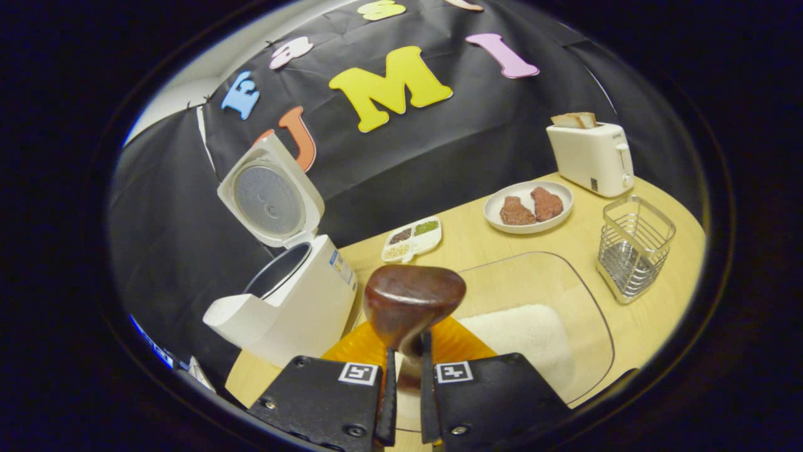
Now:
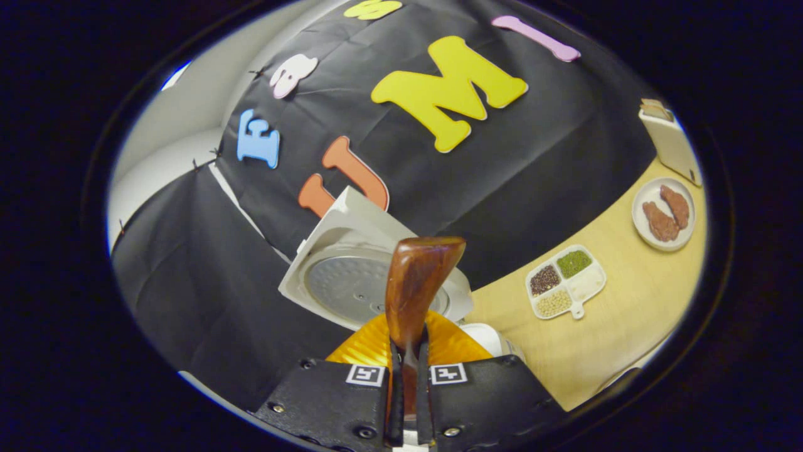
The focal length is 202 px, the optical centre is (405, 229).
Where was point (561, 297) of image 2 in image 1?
[403, 248]
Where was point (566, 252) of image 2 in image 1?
[426, 220]
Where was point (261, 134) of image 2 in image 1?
[246, 92]
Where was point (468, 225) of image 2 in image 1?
[368, 189]
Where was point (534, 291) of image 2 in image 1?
[390, 242]
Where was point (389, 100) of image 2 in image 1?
[339, 87]
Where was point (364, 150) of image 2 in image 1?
[310, 119]
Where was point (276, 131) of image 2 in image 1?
[257, 92]
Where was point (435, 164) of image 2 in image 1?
[355, 139]
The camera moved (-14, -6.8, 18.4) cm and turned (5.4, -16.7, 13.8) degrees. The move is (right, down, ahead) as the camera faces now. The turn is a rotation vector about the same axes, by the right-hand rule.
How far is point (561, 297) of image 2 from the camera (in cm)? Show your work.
Same point in image 1: (403, 248)
Lens distortion: too large to triangulate
Depth ~ 27.6 cm
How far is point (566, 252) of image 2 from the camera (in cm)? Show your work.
Same point in image 1: (426, 220)
Lens distortion: too large to triangulate
Depth ~ 34.5 cm
